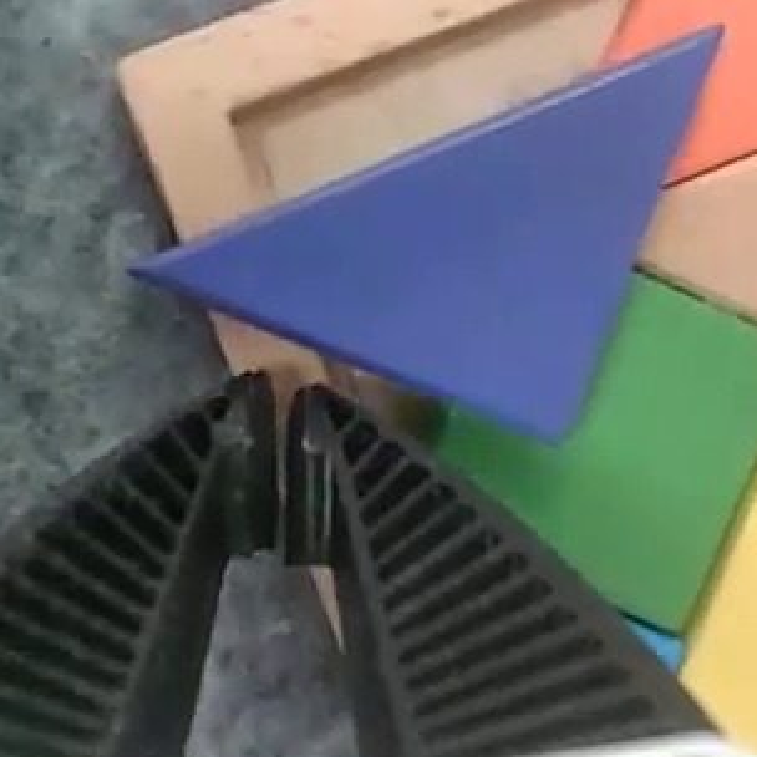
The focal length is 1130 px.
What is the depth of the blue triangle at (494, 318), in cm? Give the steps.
Real span ≈ 3.4 cm
Opposite edges: (424, 145), (543, 438)
Span in pixels = √((543 − 424)² + (438 − 145)²) = 316 px
Distance = focal length × real span ÷ span in pixels = 1130 × 3.4 ÷ 316 = 12.2 cm
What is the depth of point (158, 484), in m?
0.110
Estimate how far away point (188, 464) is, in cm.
11.4
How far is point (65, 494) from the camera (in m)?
0.105
